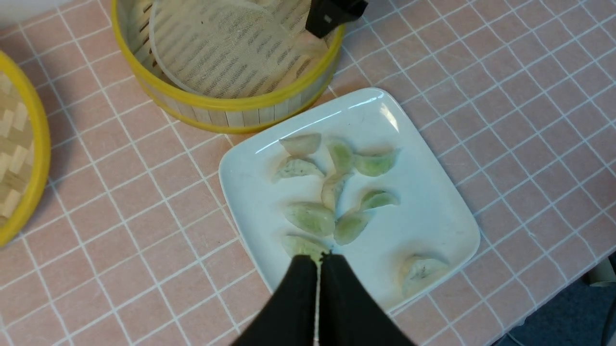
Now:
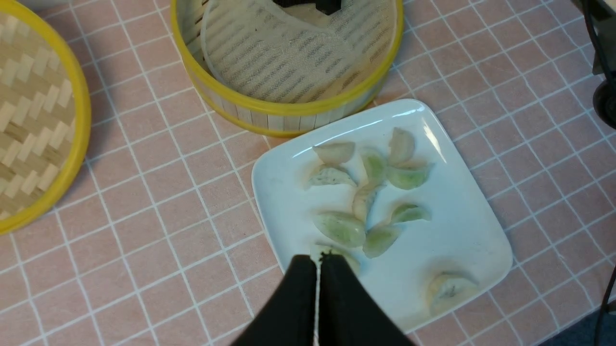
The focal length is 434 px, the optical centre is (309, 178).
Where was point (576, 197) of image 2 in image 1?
[541, 175]
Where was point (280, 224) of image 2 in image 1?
[254, 228]
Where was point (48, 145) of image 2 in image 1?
[8, 170]
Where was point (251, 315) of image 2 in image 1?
[232, 323]
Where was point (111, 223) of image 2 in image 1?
[81, 244]
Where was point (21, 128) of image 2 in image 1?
out of view
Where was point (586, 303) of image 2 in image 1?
[560, 278]
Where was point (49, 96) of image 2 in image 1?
[4, 120]
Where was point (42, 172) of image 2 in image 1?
[4, 199]
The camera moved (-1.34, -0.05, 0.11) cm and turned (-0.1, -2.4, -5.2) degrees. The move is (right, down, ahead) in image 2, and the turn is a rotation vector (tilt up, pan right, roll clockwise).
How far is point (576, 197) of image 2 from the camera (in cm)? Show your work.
In image 1: (541, 175)
Lens distortion: small
With the camera's turn undone = (541, 175) rotated by (0.1, 2.4, 5.2) degrees = (564, 197)
Disparity in x = 564 - 576 = -12 px
Pixels from centre = 564 - 309 = 255 px
Depth = (focal length × move right - pixels from centre × move ahead) / disparity = (434 × (-1.34) - 255 × 0.11) / (-12) = (-581.56 - 28.05) / (-12) = -609.61 / (-12) = 50.8 cm
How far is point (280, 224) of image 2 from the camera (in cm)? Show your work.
In image 1: (254, 228)
Lens distortion: small
With the camera's turn undone = (254, 228) rotated by (0.1, 2.4, 5.2) degrees = (268, 223)
Disparity in x = 268 - 280 = -12 px
Pixels from centre = 268 - 309 = -41 px
Depth = (focal length × move right - pixels from centre × move ahead) / disparity = (434 × (-1.34) - (-41) × 0.11) / (-12) = (-581.56 - (-4.51)) / (-12) = -577.05 / (-12) = 48.1 cm
